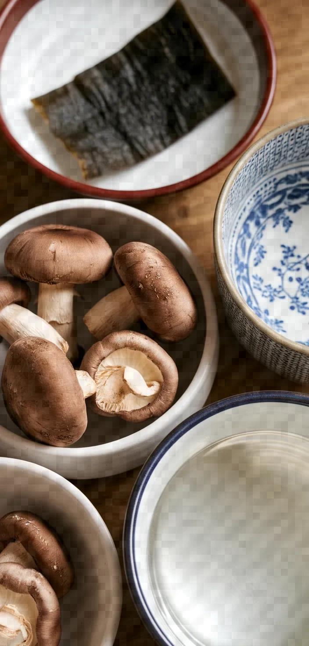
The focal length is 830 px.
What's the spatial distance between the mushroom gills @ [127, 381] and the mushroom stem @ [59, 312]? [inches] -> 2.1 inches.
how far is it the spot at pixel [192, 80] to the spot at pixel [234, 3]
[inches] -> 1.7 inches.
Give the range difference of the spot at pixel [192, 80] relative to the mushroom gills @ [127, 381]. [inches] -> 3.1 inches.
